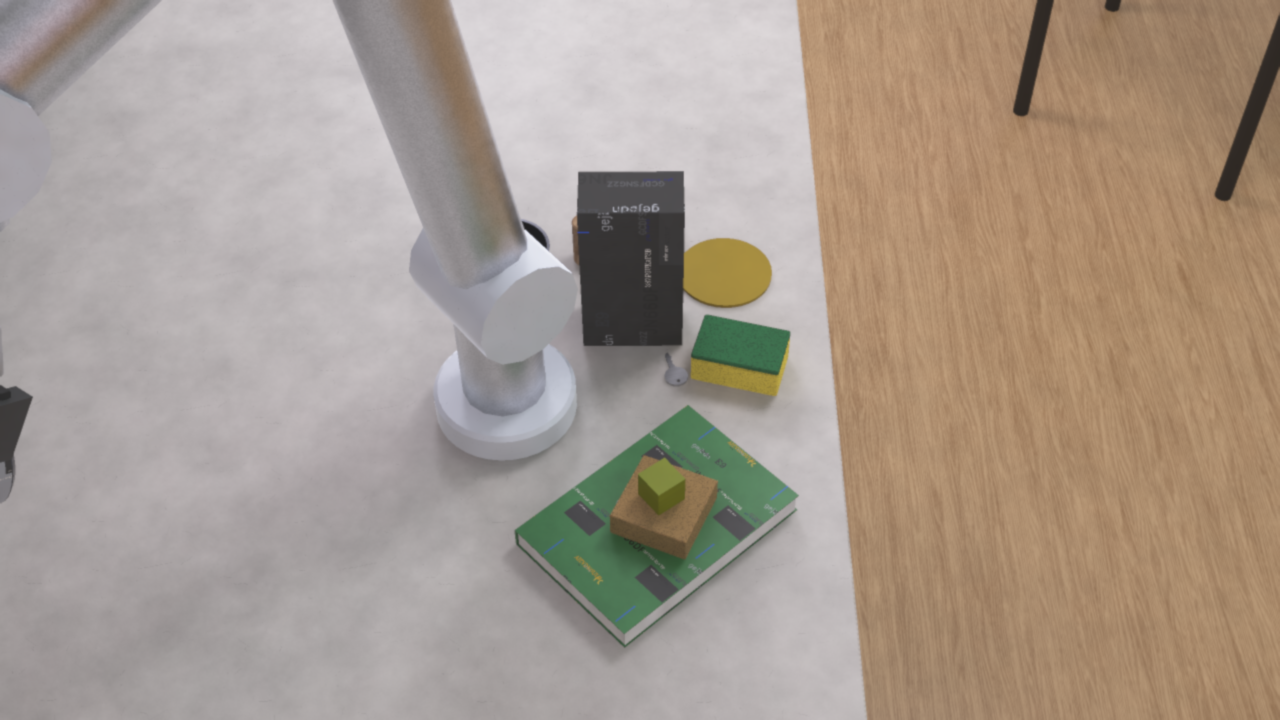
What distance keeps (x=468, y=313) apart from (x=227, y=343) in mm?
363

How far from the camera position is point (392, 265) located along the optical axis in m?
1.664

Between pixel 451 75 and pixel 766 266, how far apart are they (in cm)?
57.3

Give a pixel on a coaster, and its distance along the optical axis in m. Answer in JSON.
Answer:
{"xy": [726, 272], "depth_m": 1.648}

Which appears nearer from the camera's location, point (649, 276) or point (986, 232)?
point (649, 276)

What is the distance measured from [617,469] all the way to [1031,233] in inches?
54.26

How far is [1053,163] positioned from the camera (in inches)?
107.54

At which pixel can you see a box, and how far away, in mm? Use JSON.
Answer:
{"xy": [631, 257], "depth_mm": 1491}

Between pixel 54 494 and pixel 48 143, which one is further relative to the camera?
pixel 54 494

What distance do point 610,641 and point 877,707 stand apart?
784mm

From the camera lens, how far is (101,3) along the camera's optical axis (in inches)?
38.61

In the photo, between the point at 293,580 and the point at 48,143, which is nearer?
the point at 48,143

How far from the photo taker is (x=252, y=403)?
5.052 feet

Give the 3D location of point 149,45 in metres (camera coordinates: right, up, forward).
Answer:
(-0.597, 0.383, 1.916)

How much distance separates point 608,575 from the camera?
1378mm

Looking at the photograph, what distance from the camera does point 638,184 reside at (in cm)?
147.4

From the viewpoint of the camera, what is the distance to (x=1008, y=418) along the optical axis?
2.356 metres

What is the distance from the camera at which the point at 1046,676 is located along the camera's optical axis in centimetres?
206.7

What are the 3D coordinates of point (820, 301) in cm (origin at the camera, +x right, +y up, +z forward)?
(18.6, 6.0, 162.5)
